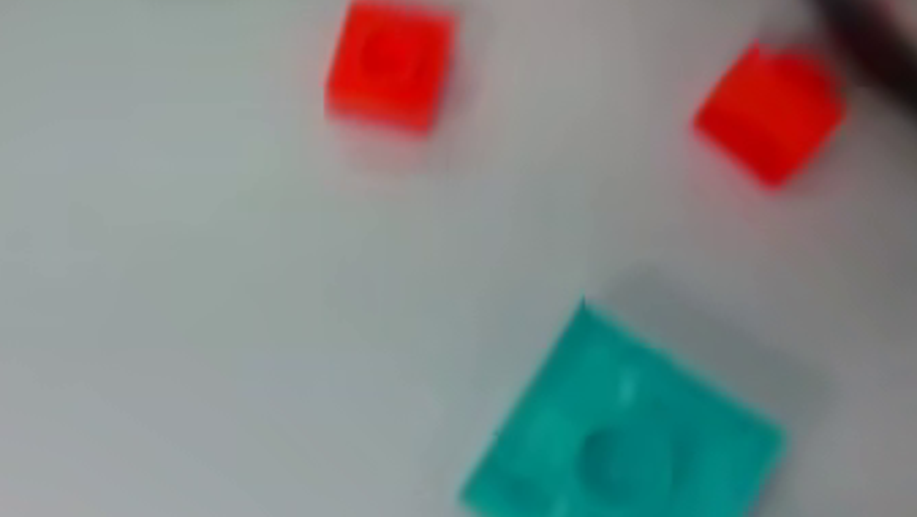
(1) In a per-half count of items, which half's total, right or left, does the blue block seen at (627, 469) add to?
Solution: right
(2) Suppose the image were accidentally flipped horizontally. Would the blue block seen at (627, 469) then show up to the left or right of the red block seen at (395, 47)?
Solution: left
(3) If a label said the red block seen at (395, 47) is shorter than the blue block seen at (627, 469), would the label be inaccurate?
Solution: no
